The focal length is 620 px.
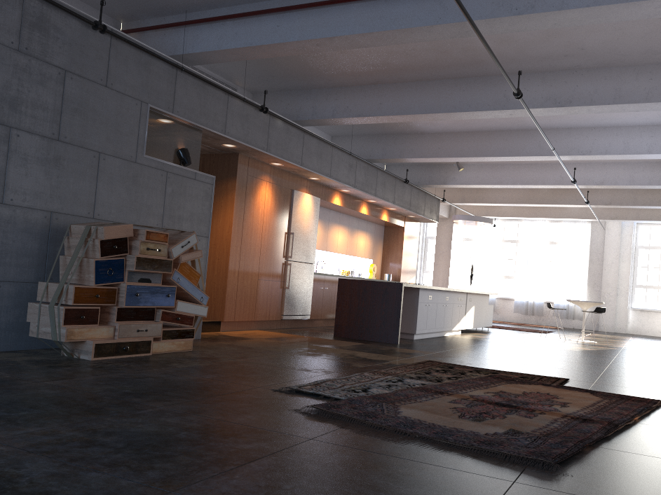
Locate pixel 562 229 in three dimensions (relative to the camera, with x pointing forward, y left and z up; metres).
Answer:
(21.64, -8.18, 0.62)

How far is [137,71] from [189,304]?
2.66 meters

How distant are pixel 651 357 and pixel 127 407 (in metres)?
10.2

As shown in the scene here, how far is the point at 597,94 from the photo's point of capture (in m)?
8.05

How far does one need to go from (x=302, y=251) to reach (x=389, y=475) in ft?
27.6

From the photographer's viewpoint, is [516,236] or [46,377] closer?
[46,377]

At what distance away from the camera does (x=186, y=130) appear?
7908 millimetres

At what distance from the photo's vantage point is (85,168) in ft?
21.2

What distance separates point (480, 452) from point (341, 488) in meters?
1.05

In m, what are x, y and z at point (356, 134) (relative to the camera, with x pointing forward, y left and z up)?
(12.82, -0.53, 2.33)

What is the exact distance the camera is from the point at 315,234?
1156 cm

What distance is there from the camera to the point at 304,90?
33.4ft

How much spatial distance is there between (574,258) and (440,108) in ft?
46.9

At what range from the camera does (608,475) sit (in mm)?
3083

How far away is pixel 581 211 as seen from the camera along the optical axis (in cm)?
1884

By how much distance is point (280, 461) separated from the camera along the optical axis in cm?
292

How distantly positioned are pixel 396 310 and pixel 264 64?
4.20 meters

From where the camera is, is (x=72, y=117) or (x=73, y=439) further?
(x=72, y=117)

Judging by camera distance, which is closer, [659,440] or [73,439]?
[73,439]

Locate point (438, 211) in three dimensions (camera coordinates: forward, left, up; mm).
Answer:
(16443, -2872, 949)

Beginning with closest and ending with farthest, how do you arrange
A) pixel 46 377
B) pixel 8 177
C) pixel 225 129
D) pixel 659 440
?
pixel 659 440 → pixel 46 377 → pixel 8 177 → pixel 225 129

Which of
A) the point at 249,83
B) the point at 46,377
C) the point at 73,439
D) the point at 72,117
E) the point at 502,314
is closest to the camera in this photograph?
the point at 73,439

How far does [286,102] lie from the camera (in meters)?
10.3
